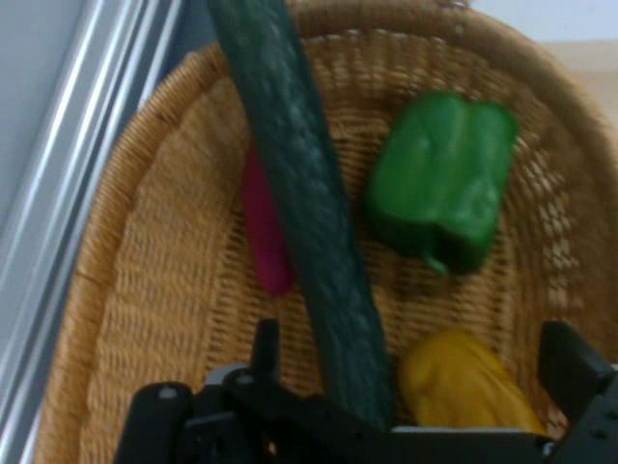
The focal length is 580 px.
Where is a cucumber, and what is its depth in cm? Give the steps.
Location: (258, 39)
Endpoints: (279, 220), (345, 199)
Apparent size = √((345 - 279)² + (220 - 199)²) = 69 px
Actual size ≈ 3.2 cm
Depth = focal length · actual size / apparent size = 580 · 3.2 / 69 = 26.9 cm
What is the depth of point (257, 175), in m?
0.313
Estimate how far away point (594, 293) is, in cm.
26.7
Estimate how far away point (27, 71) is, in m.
0.453
